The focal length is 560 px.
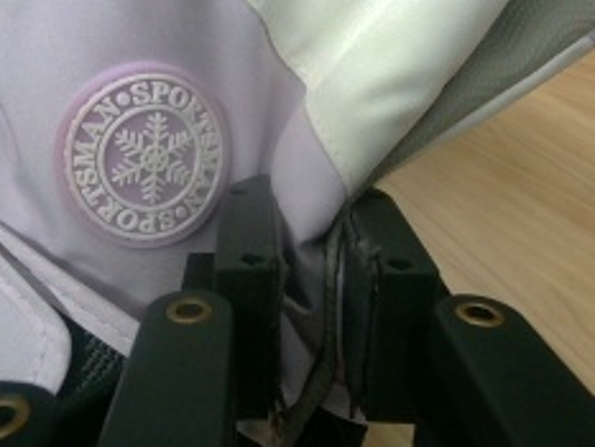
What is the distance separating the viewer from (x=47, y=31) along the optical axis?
77 mm

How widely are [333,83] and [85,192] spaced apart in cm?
4.3

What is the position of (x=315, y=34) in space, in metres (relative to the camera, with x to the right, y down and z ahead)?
(0.003, -0.031, 0.090)

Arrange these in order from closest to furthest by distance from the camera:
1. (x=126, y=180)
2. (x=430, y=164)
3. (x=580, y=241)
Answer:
(x=126, y=180) → (x=580, y=241) → (x=430, y=164)

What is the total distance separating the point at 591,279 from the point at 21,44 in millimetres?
265

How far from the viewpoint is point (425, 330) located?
7.9cm

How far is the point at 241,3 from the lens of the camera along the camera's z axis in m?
0.09

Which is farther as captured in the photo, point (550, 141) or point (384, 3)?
point (550, 141)

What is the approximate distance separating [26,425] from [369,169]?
0.06m

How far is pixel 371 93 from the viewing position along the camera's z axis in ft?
0.29

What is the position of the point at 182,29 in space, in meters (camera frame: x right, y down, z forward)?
(-0.018, -0.030, 0.083)

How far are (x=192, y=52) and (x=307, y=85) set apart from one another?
0.79 inches

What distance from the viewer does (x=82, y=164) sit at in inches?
3.27

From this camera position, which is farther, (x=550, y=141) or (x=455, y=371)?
(x=550, y=141)

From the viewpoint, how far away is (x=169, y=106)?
0.09m

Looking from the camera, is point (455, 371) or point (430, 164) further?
point (430, 164)

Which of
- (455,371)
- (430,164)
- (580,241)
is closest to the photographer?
(455,371)

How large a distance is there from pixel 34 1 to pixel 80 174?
0.03m

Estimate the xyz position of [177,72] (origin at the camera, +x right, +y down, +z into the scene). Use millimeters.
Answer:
(-19, -24, 84)

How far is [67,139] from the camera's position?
8.1 centimetres

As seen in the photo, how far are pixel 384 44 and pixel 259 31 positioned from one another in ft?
0.07

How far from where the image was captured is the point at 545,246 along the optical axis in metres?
0.28

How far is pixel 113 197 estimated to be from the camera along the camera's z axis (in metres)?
0.09
